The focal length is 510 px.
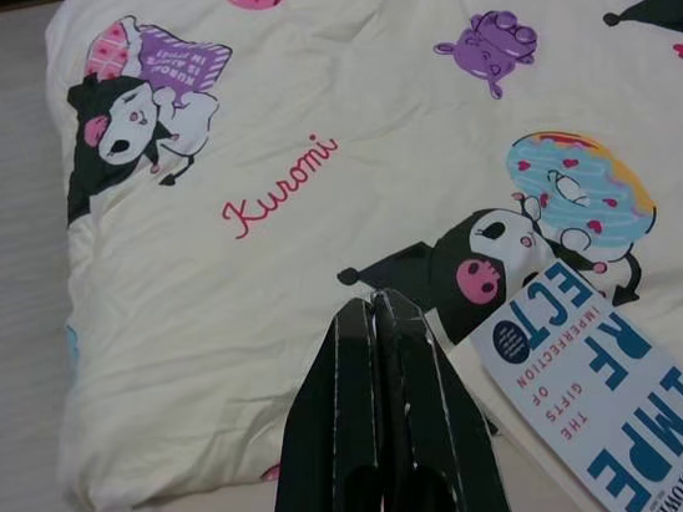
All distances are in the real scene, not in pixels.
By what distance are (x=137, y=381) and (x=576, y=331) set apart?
0.36 m

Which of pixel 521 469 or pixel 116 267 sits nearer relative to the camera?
pixel 521 469

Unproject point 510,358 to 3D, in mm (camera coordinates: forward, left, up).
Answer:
(386, -128, -78)

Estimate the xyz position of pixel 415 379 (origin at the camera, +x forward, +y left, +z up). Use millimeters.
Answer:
(75, -11, -18)

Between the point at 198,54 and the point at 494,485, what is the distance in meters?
0.60

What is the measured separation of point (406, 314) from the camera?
89 mm

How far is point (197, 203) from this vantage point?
495 millimetres

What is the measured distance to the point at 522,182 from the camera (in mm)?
481

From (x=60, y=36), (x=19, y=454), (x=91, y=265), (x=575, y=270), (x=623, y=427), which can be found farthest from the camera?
(x=19, y=454)

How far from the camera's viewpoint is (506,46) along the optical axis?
1.850 feet

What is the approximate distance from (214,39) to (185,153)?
155mm

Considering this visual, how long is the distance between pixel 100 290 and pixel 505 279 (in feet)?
1.21

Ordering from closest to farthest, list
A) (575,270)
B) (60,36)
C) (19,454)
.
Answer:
1. (575,270)
2. (60,36)
3. (19,454)

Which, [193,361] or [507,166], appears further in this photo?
[507,166]

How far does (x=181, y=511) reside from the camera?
408 millimetres

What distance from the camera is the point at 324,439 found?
2.77 inches

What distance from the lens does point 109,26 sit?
0.61 meters

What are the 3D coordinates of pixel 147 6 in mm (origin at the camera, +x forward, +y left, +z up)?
(613, 231, 297)

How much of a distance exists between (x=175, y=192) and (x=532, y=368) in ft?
1.19

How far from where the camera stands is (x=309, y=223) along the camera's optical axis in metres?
0.47

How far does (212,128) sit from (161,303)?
19.6cm

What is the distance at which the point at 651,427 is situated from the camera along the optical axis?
38.0 cm

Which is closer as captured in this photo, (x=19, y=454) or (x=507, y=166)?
(x=507, y=166)
